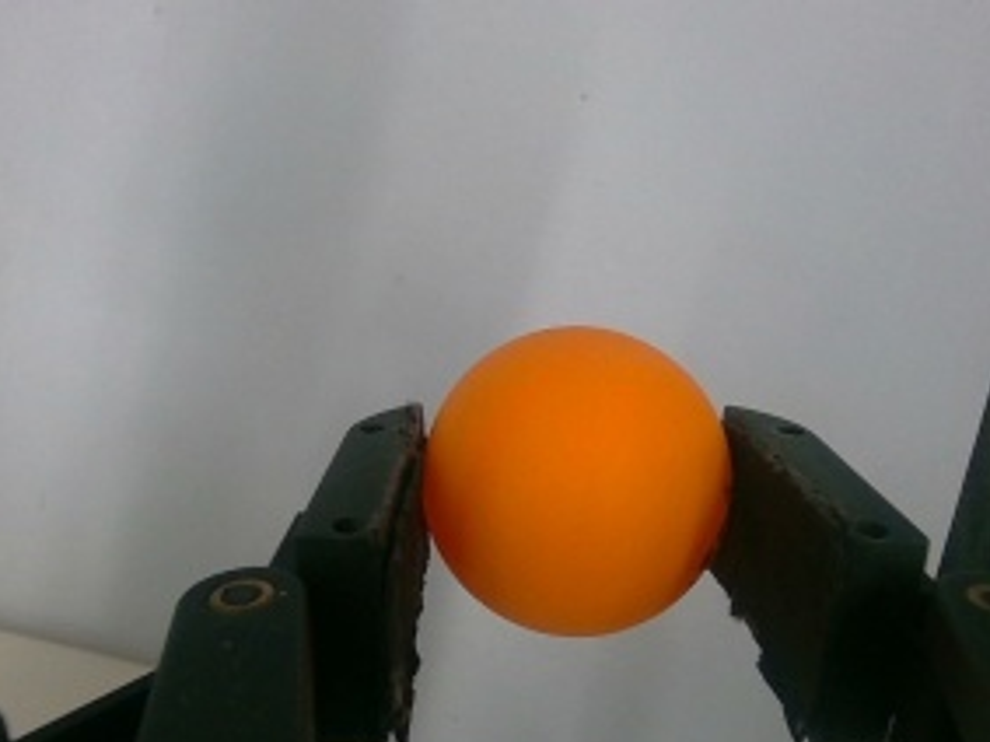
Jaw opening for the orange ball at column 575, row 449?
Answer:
Around 0.034 metres
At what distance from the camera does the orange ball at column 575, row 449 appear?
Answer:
Around 0.076 metres
